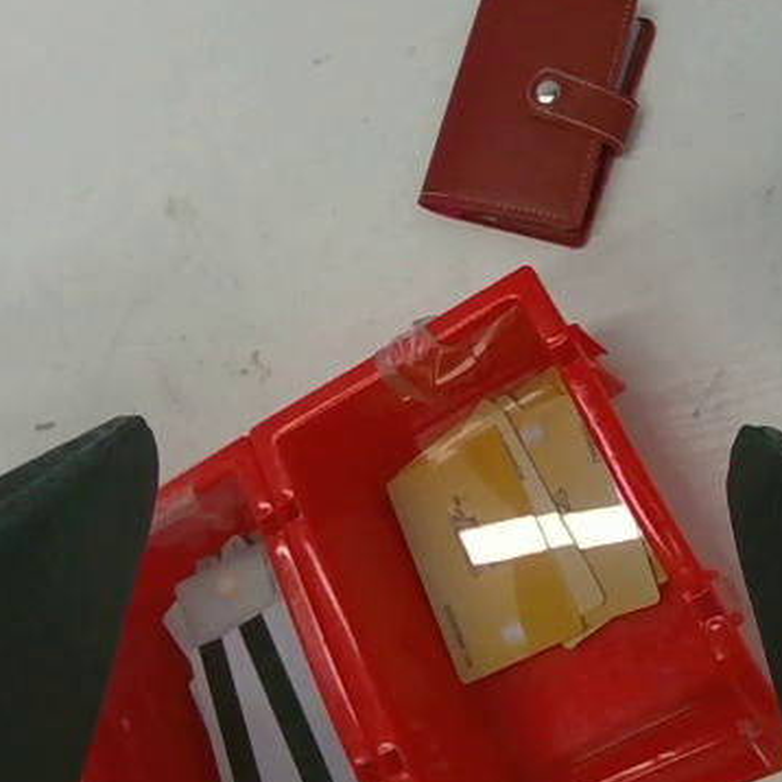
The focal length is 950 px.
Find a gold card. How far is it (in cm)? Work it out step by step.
Position in the image: (494, 582)
Edge pixels: (444, 437), (527, 655)
Span in the image = sqrt((527 - 444)^2 + (655 - 437)^2) = 233 px
Real span: about 9.0 cm
Distance = focal length * real span / span in the image = 950 * 9.0 / 233 = 36.7 cm
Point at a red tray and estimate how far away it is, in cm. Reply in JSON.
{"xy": [544, 756], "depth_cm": 35.4}
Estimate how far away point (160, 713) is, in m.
0.391
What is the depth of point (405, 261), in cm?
42.6
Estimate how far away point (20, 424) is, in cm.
48.6
